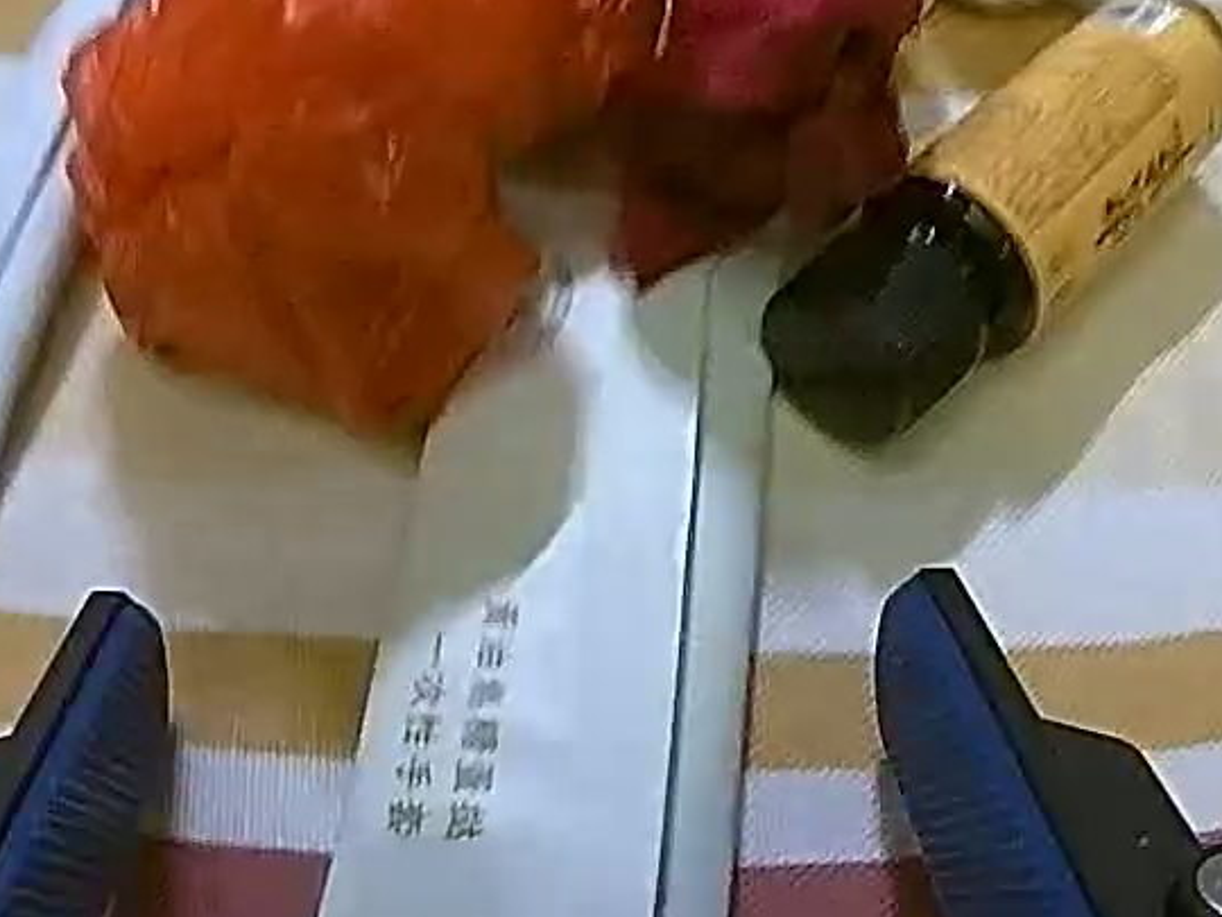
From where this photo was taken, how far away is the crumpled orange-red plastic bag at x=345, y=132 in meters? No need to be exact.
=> 0.12
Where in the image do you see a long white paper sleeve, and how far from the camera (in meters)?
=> x=571, y=721, 0.11 m
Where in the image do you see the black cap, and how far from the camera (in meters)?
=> x=897, y=311, 0.13 m
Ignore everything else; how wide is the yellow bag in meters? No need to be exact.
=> not found
